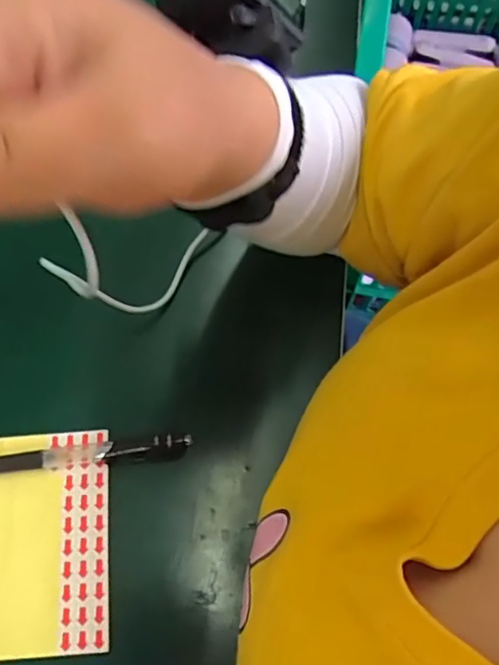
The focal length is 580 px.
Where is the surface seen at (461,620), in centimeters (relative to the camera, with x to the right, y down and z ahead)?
(7.1, 9.8, 19.4)

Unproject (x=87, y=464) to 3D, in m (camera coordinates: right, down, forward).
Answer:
(-0.097, 0.080, 0.336)

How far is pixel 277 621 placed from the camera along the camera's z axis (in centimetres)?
23.8

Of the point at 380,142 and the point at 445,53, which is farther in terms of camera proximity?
the point at 445,53

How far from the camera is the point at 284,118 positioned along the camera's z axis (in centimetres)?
21.1

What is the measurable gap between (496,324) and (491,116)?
0.08 metres

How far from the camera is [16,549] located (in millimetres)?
319

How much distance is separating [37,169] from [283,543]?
0.652 feet

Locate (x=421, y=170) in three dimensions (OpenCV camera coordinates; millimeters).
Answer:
(73, -69, 256)

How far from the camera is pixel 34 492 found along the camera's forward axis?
0.33 m

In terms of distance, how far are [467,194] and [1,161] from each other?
18.3 cm

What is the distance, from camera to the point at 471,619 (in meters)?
0.19

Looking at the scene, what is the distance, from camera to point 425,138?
25.9 centimetres

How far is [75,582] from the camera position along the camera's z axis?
31.4 cm

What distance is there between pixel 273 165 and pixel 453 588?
0.16 m

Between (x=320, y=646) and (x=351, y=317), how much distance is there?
0.39m

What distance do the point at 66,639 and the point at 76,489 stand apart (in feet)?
0.26

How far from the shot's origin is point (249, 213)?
236 millimetres

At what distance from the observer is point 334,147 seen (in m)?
0.27
